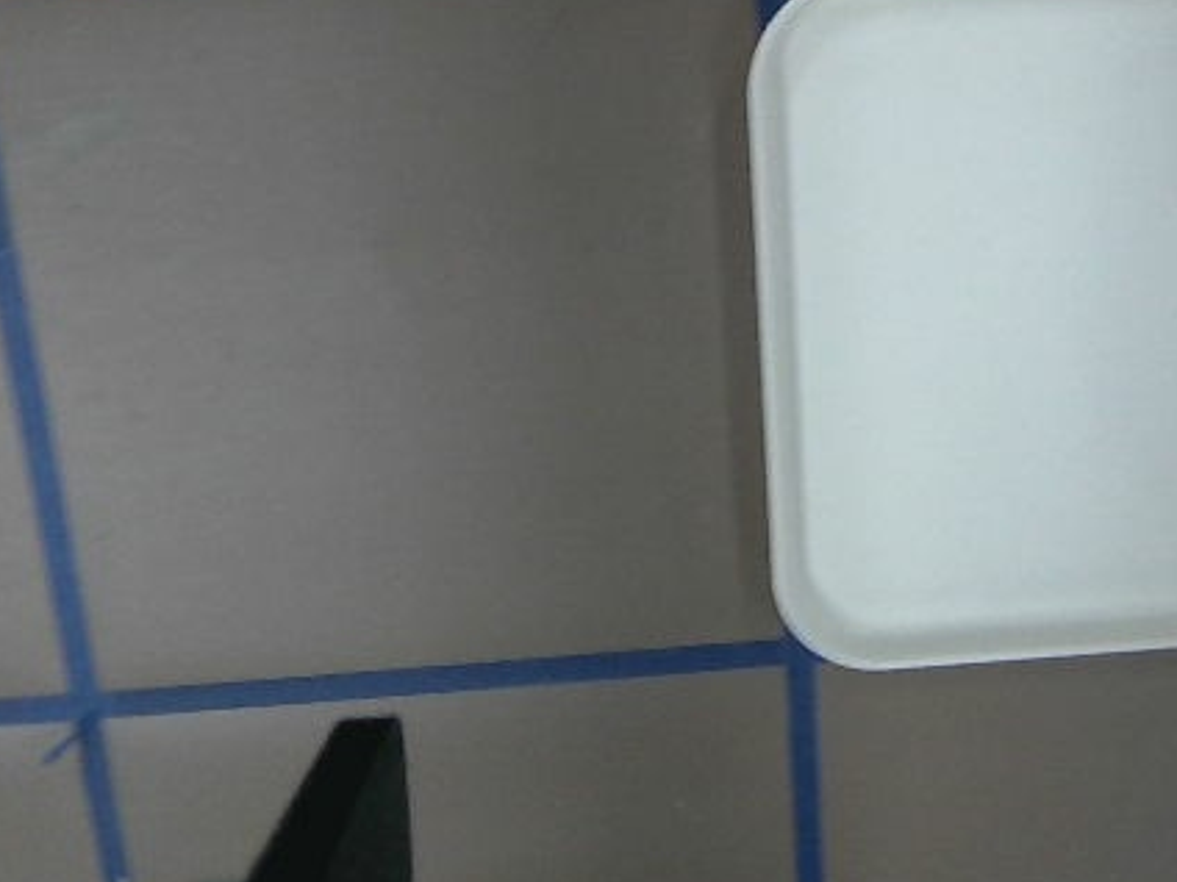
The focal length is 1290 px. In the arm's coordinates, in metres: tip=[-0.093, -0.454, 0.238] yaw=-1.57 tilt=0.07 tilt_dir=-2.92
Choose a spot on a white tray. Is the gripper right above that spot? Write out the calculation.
White tray: at (1036, 162)
Going straight down, the gripper lands at: (720, 316)
Gap right in the image ~ 0.097 m
Gap up in the image ~ 0.046 m
Image right, in the arm's axes = (cos(yaw), sin(yaw)) = (cos(-1.57), sin(-1.57)) = (0.001, -1.000)
Image up, in the arm's axes = (-sin(yaw), cos(yaw)) = (1.000, 0.001)
Move = gap right * image right + gap up * image up = 0.097 * (0.001, -1.000) + 0.046 * (1.000, 0.001) = (0.046, -0.097) m
New position = tip + move = (-0.093, -0.454) + (0.046, -0.097) = (-0.047, -0.551) m
Length of the move = sqrt(0.046**2 + (-0.097)**2) = 0.107 m
Lined up (within 0.02 m)? 0.107 >= 0.02, so no
